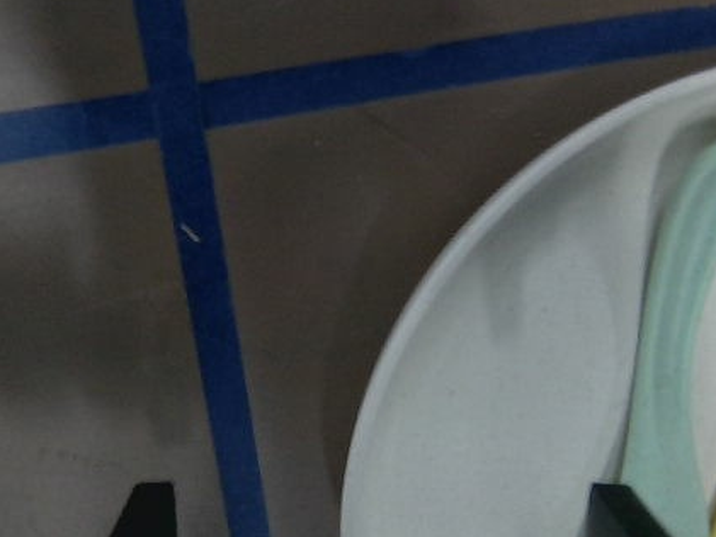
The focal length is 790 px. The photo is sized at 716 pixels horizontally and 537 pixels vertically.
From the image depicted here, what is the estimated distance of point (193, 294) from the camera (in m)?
0.180

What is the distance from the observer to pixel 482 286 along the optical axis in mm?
197

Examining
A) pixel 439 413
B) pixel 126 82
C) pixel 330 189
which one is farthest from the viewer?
pixel 439 413

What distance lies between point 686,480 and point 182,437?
0.137m

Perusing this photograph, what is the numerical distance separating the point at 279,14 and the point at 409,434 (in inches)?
4.18

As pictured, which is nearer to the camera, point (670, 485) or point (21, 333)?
point (21, 333)

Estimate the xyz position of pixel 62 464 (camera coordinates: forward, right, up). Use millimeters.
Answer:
(183, -70, -47)

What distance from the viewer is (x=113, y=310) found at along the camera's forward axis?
0.176 m

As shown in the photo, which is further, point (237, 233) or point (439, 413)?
point (439, 413)

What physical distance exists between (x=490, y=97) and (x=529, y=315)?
0.056 m

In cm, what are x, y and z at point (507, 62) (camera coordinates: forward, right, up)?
(18.6, 3.5, 4.8)

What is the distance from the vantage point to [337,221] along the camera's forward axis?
185 millimetres

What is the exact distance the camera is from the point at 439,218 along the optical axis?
0.634ft

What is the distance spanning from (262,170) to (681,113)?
100mm

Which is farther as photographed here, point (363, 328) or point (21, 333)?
point (363, 328)

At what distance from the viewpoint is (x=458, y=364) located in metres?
0.202

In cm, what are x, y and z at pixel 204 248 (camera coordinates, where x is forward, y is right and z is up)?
(17.8, -3.5, 0.4)

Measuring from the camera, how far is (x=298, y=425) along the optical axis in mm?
198

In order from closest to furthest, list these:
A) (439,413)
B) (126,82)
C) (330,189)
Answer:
(126,82) < (330,189) < (439,413)

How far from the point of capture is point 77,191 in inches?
6.52

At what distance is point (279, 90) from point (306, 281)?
45 millimetres

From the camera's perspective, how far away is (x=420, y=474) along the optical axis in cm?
20.7

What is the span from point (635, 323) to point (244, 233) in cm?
10.8
